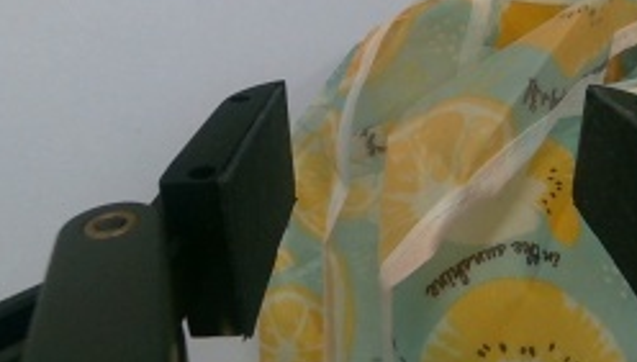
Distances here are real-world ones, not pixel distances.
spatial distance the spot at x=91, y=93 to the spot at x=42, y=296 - 10 in.
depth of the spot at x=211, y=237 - 3 in.
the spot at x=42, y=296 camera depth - 3 in.
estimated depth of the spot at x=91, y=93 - 12 in.
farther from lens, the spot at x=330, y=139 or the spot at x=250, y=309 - The spot at x=330, y=139.
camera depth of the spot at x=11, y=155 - 11 in.
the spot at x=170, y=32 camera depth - 12 in.
